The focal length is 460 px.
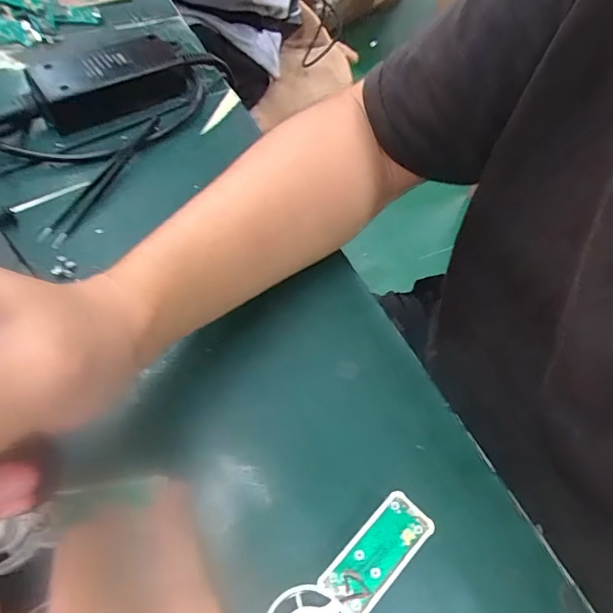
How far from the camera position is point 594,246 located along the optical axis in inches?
9.13

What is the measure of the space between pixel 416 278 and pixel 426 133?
10.67 inches

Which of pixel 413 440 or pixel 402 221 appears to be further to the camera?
pixel 402 221

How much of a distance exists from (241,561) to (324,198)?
206mm

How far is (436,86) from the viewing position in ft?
0.85

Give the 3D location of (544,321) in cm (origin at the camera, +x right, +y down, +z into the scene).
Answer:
(14.6, 0.9, 28.1)

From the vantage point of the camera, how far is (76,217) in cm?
32.7

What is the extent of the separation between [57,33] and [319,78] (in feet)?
1.71

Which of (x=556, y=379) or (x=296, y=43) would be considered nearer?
(x=556, y=379)

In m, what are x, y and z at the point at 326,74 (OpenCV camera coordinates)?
(0.039, -0.439, 0.870)

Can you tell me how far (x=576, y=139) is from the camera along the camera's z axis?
0.746 ft

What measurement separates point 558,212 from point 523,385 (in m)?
0.12

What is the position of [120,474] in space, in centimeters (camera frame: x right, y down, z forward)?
(-9.2, 8.3, 22.8)

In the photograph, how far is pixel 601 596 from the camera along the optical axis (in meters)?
0.24

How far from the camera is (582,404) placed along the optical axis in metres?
0.26

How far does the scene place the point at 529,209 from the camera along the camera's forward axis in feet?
0.87

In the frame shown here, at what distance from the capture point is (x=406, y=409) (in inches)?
10.58

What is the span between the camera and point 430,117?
0.27 meters

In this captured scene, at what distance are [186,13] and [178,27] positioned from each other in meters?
0.28

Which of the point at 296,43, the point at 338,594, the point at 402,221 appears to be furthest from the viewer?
the point at 296,43

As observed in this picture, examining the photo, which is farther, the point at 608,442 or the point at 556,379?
the point at 556,379

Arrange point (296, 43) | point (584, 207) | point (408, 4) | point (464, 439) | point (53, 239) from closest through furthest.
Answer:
point (584, 207), point (464, 439), point (53, 239), point (296, 43), point (408, 4)

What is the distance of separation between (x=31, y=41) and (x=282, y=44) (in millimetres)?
506
